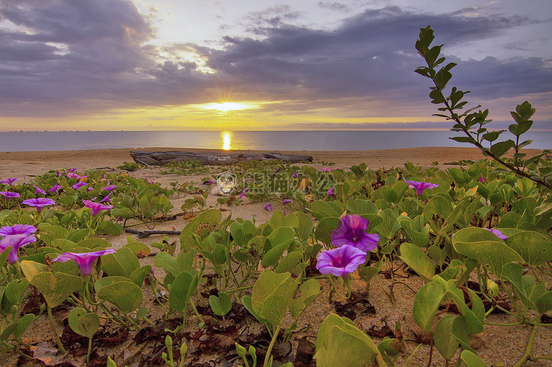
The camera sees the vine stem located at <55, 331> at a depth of 39.3 cm.
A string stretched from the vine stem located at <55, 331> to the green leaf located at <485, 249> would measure 45.0 cm.
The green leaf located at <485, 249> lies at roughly 33.0 cm from the camera.
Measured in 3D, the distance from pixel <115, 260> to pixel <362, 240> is 29.2 cm.
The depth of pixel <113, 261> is 41.6 cm.
